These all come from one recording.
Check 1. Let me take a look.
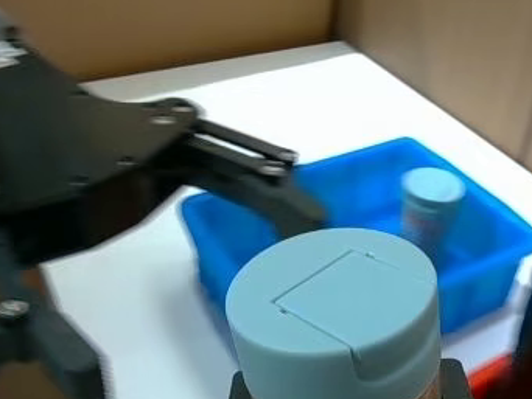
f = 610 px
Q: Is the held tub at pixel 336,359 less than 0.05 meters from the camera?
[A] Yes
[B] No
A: [B] No
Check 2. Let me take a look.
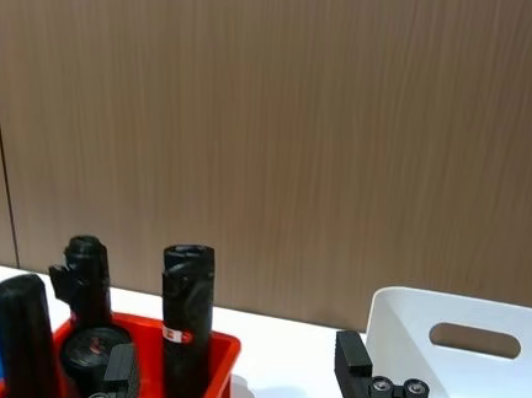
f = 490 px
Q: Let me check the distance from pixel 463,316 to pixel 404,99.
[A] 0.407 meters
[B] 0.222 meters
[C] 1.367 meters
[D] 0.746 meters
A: [B] 0.222 meters
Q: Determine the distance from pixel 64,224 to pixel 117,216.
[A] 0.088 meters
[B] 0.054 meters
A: [A] 0.088 meters
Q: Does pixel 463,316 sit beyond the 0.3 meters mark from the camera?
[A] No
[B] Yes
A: [B] Yes
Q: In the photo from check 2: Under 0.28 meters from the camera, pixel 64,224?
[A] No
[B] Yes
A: [A] No
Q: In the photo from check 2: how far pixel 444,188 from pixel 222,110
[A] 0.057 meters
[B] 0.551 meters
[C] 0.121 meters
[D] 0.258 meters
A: [D] 0.258 meters
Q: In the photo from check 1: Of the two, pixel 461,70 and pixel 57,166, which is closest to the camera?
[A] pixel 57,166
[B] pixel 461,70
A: [A] pixel 57,166
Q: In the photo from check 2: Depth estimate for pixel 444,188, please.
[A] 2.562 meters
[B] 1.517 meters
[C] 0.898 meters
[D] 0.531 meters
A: [D] 0.531 meters
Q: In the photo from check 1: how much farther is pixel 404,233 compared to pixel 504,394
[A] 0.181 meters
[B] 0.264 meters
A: [A] 0.181 meters
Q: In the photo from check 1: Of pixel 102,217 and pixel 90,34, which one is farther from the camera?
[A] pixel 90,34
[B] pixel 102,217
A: [A] pixel 90,34
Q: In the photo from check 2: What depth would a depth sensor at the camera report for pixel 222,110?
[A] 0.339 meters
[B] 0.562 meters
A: [B] 0.562 meters
